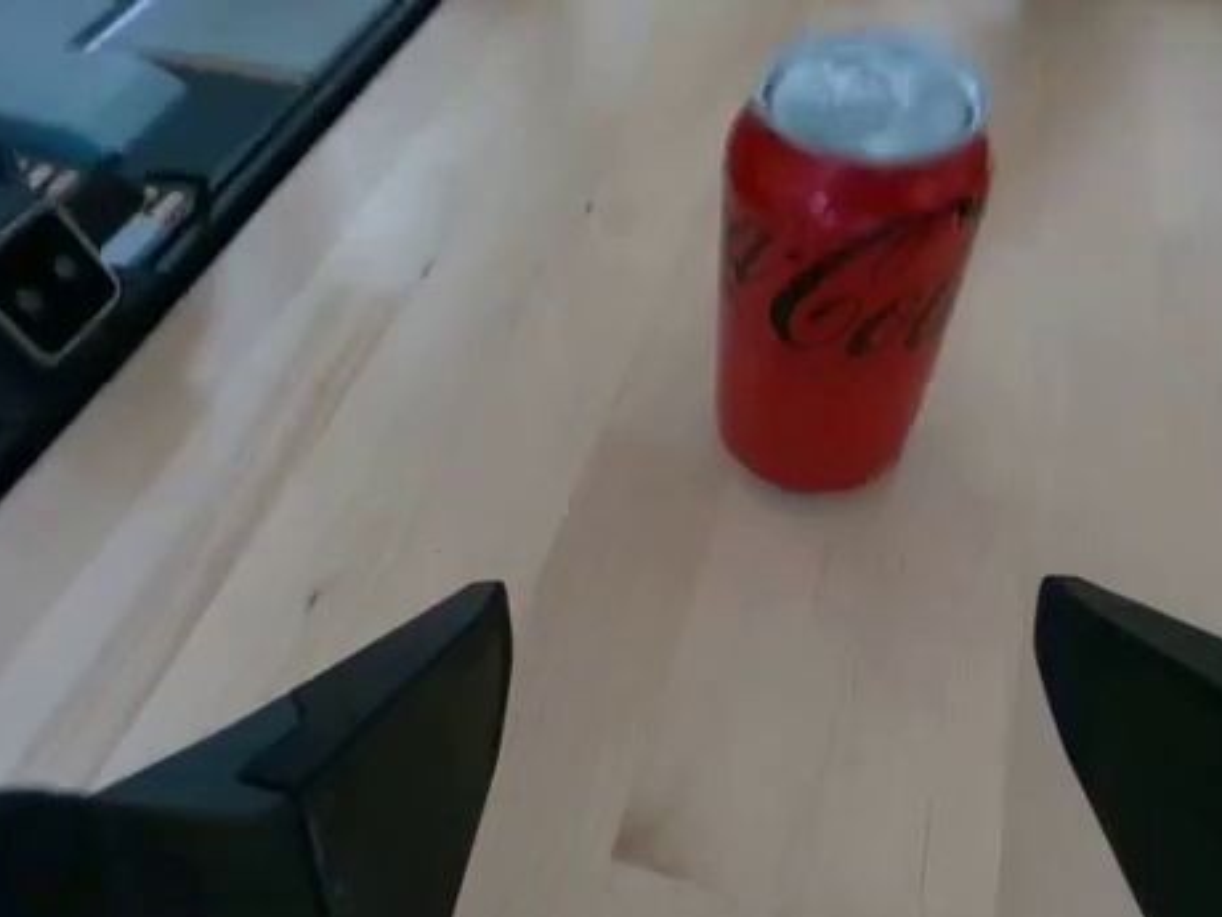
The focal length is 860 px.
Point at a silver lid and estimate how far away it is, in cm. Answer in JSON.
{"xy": [870, 97], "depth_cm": 19.3}
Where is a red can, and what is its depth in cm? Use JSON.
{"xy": [859, 155], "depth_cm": 18.5}
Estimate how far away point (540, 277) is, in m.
0.335
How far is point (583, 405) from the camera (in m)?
0.296
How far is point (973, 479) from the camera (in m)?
0.274
